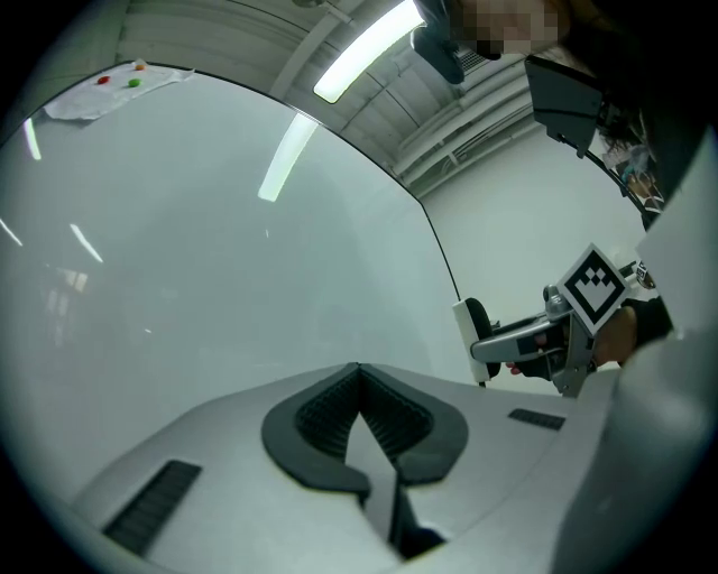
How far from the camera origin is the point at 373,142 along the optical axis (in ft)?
4.643

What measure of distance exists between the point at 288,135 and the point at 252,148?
11.9cm

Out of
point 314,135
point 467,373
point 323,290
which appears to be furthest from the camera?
point 467,373

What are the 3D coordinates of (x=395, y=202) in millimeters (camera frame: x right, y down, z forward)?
(114, -256, 486)

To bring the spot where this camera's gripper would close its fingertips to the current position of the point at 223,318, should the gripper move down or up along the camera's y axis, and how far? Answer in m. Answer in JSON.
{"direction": "up", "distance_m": 0.026}

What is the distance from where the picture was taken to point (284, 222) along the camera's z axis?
18.7 cm

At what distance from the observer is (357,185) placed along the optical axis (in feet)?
1.166

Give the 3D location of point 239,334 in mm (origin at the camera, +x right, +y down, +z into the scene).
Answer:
(-96, 40, 118)

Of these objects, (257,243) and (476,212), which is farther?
(476,212)

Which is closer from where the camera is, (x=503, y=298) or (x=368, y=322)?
(x=368, y=322)

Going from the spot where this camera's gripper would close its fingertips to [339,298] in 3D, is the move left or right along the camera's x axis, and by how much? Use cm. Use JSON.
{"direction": "left", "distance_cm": 3.1}

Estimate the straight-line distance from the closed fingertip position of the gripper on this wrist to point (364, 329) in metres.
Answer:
0.102

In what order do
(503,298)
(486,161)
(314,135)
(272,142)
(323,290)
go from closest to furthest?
(323,290) → (272,142) → (314,135) → (503,298) → (486,161)

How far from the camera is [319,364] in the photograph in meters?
0.155

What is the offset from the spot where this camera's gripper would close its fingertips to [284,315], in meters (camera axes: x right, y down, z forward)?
(-0.078, -0.025, 0.041)

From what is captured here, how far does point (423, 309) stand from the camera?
0.344 metres

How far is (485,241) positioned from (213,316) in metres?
1.698

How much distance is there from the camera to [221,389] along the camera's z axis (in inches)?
3.68

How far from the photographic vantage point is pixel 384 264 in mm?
302

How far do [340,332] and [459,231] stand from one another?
1667 millimetres

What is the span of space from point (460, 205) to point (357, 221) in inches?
65.41

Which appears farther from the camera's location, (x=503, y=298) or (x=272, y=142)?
(x=503, y=298)

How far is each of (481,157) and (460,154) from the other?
26.4 cm

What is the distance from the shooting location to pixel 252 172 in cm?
17.7

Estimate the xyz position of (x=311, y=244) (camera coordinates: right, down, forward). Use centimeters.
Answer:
(-5.9, -5.0, 20.4)

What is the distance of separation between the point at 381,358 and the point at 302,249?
6.77 inches

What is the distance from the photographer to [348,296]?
214 mm
